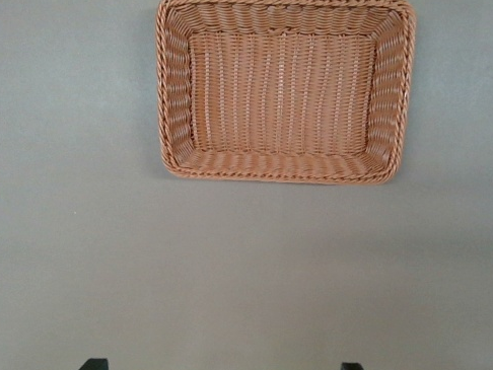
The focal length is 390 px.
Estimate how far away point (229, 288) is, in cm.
69.0
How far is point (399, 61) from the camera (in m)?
0.53
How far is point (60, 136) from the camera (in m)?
0.62
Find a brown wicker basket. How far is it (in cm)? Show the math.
Pixel: (283, 86)
Edge pixels: (158, 83), (408, 91)
Size in pixels = √((408 - 158)² + (91 - 83)²) = 250 px
Physical size ≈ 34.2 cm
Distance = focal length · physical size / size in pixels = 390 · 34.2 / 250 = 53.4 cm
